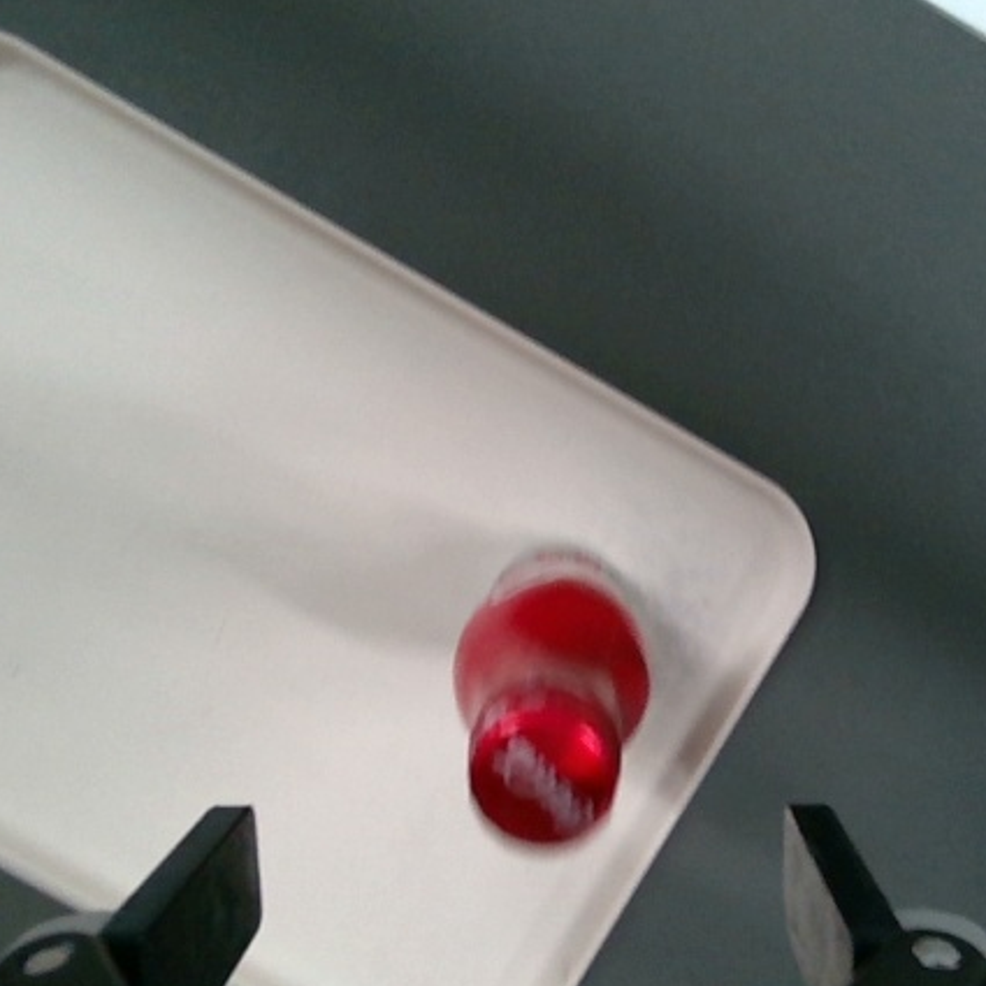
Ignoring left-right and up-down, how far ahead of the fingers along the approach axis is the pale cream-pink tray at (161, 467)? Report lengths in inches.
It's 7.4 in.
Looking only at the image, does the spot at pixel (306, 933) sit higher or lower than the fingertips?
In the image, the spot at pixel (306, 933) appears lower than the fingertips.
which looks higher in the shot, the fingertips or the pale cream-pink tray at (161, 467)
In the shot, the pale cream-pink tray at (161, 467) appears higher than the fingertips.
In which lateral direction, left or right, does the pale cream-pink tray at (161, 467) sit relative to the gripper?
Confirmed: left.
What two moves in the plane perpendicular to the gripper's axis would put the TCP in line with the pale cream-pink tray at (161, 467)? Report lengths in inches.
Move 5.7 in to the left and 1.9 in up.
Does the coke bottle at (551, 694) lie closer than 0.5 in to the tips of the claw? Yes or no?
No.
